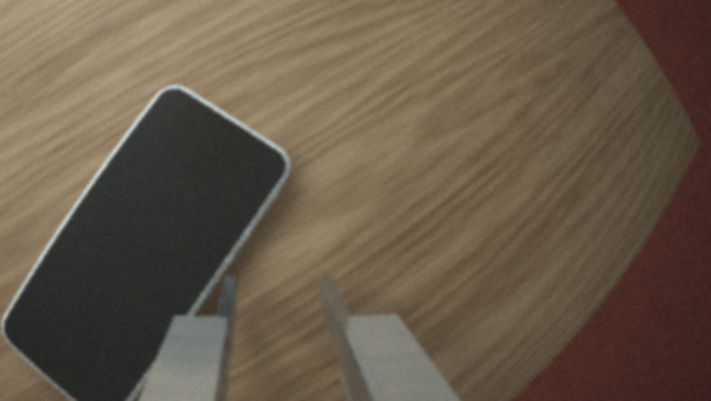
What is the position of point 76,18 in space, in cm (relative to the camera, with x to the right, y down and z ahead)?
(-15.3, -10.4, 17.8)

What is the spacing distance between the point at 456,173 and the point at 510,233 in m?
0.044

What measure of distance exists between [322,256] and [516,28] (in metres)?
0.190

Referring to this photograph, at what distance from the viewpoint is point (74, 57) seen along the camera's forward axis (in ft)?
0.573

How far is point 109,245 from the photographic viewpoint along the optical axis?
158 millimetres

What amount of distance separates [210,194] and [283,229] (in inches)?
1.46

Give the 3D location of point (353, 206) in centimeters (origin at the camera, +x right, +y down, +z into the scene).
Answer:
(-0.1, 0.3, 19.6)

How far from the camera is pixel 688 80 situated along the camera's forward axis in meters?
1.532

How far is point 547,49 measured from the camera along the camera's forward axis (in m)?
0.246

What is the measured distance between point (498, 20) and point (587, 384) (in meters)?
1.307

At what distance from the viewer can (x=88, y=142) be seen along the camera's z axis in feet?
0.558

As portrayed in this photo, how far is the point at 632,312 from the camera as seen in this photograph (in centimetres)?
120.2

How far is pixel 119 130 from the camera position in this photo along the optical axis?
0.175 meters

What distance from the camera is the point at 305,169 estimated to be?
7.62 inches
